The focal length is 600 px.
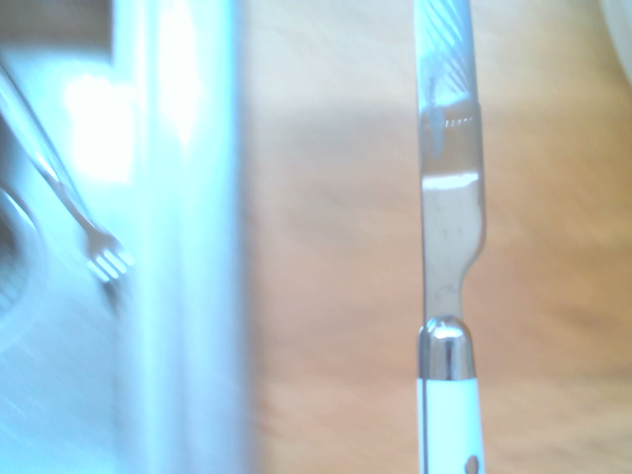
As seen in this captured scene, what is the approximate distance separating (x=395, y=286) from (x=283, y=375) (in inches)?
1.99

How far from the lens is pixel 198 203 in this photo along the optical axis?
21.8 cm

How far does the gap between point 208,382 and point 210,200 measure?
0.212 ft

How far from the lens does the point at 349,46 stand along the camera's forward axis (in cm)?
22.3

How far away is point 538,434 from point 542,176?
0.090 m

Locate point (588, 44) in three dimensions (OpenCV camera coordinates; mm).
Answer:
(100, -69, 223)

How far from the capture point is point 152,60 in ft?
0.732

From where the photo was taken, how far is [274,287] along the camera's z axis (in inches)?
8.44

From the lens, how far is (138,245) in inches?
8.62

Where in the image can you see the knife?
(449, 227)

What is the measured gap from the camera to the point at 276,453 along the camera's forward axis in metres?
0.208

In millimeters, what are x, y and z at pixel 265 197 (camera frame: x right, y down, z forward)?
(-19, -12, 218)

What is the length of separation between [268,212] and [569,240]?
108 mm

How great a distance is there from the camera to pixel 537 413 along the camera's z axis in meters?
0.209

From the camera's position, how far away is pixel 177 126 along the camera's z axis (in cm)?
22.1
